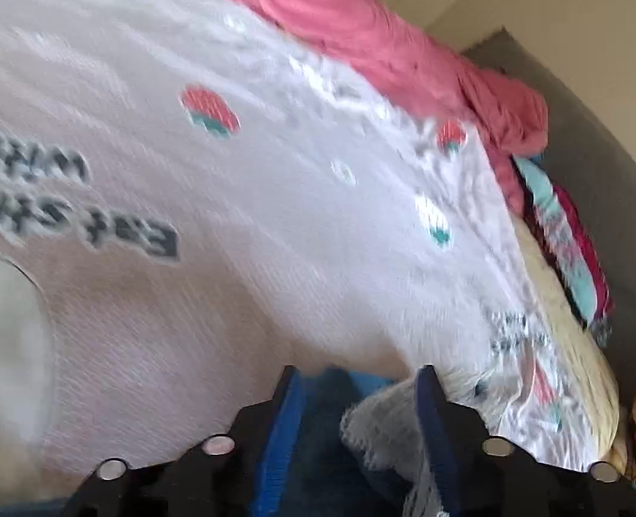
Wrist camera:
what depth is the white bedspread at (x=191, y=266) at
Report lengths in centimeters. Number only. 18.7
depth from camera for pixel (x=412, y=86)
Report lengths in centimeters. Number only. 76.8
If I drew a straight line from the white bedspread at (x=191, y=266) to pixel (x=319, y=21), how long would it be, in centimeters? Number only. 62.6
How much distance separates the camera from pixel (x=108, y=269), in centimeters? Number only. 15.3
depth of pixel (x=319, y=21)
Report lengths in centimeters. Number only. 60.6
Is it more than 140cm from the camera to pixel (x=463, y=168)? nope
